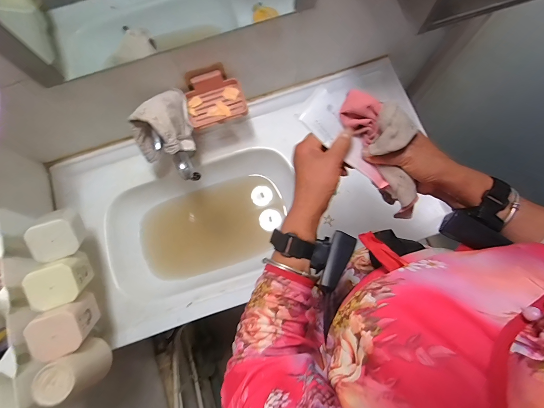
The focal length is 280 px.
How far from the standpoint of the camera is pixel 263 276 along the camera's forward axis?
33.3 cm

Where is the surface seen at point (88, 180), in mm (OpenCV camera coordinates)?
(-465, -60, 700)

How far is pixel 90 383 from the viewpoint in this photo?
0.452 metres

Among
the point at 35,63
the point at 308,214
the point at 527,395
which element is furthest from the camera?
the point at 35,63

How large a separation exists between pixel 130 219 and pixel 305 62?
0.566 meters

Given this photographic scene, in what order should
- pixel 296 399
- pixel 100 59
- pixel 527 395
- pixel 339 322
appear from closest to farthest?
pixel 527 395 → pixel 296 399 → pixel 339 322 → pixel 100 59

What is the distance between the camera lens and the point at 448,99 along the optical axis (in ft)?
2.534

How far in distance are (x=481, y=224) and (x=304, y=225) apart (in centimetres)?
20.9

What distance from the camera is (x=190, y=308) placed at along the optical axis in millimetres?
617

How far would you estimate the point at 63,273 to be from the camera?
443mm

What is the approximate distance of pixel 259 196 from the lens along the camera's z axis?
185.5cm

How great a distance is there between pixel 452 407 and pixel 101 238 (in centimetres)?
71.0

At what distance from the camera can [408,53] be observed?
2.358ft

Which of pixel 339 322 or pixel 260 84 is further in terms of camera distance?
pixel 260 84

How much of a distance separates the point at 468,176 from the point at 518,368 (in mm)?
249

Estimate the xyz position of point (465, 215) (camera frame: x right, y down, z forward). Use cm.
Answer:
(23.5, 1.4, 33.5)

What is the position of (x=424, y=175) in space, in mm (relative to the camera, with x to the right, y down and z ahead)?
(194, -36, 352)

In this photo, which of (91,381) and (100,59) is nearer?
(91,381)

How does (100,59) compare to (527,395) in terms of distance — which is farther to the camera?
(100,59)

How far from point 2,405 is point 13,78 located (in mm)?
492

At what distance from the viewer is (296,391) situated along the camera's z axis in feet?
0.762

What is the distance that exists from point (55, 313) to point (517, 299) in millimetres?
551

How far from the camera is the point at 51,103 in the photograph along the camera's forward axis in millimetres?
530
